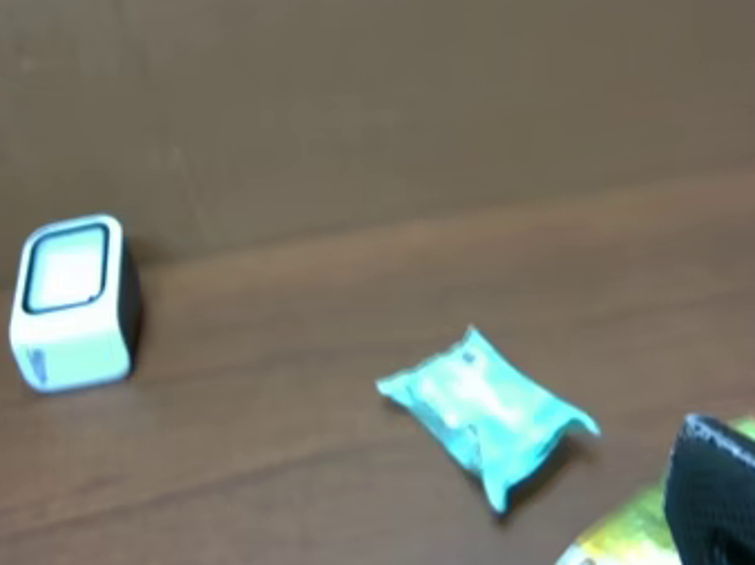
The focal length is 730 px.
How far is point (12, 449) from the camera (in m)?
0.548
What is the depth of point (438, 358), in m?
0.509
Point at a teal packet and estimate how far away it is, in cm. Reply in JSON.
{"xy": [490, 414], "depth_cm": 44.7}
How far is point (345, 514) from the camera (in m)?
0.441
